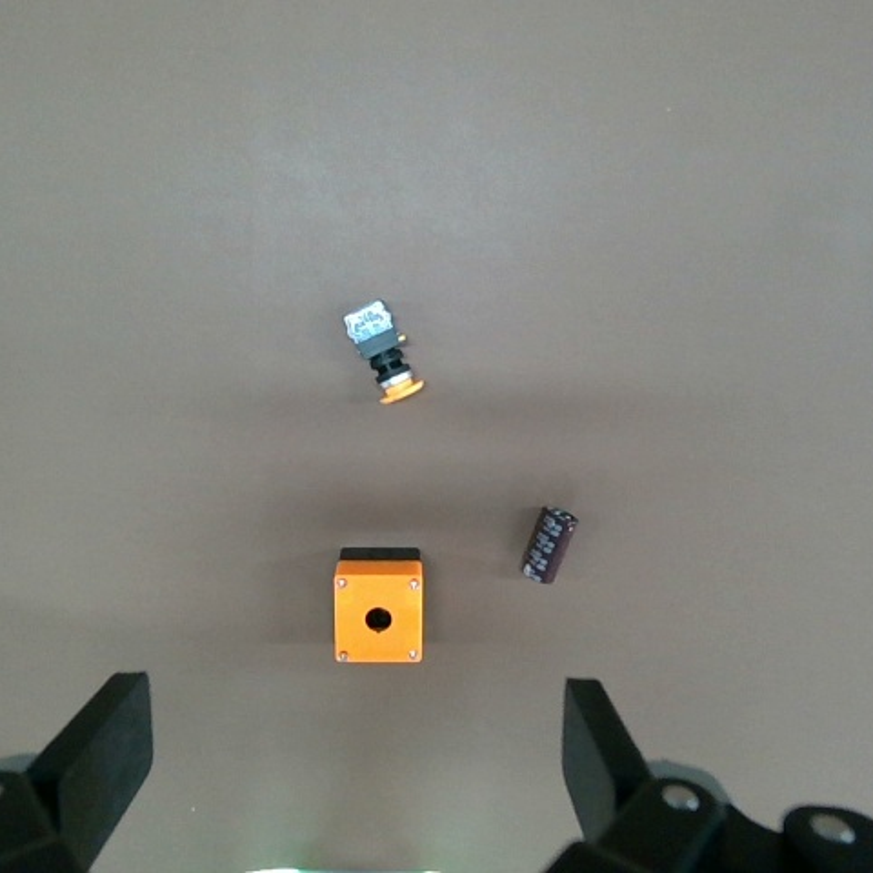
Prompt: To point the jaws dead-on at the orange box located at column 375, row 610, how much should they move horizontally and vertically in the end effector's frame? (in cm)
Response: left by 1.4 cm and down by 13.1 cm

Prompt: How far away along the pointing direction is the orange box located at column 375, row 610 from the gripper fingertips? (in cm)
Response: approx. 41.1 cm

